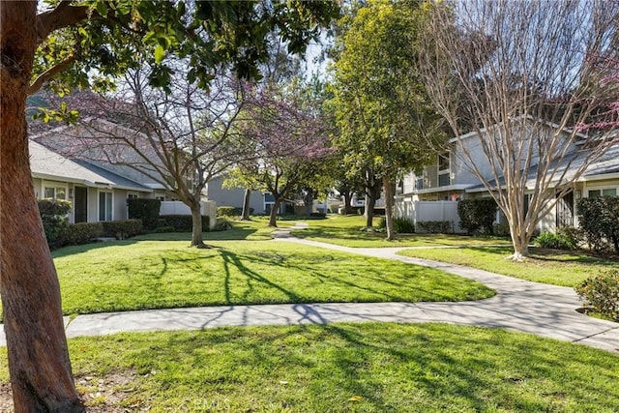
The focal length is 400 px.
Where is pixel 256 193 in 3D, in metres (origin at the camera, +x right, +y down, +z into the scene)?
(-7.12, -1.70, 53.53)

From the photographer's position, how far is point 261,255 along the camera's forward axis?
470 inches

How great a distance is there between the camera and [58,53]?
16.6 ft

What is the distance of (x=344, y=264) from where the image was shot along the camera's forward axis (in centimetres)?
1069

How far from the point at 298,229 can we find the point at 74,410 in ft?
79.3

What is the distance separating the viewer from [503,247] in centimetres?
1583

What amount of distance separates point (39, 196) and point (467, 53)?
16221 mm

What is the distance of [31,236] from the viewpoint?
9.79 ft

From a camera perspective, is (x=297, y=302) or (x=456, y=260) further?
(x=456, y=260)

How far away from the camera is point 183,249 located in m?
12.7

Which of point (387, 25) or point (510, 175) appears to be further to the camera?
point (387, 25)

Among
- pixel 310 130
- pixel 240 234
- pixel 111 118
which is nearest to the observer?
pixel 111 118

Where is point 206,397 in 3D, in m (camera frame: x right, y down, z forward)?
(-0.88, 1.62, 3.38)

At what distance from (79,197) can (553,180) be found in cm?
2167

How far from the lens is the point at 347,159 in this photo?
803 inches

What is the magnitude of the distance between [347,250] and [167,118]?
7.86 m

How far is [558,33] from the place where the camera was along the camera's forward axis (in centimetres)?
1070

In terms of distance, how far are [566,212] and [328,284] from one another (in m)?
13.9

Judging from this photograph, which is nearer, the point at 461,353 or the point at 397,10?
the point at 461,353

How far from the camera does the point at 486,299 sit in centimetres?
741

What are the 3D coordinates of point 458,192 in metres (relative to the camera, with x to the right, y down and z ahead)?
(9.55, -0.87, 25.34)

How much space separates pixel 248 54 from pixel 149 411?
11.1ft

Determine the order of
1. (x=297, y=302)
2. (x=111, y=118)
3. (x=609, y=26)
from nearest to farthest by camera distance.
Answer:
1. (x=297, y=302)
2. (x=609, y=26)
3. (x=111, y=118)
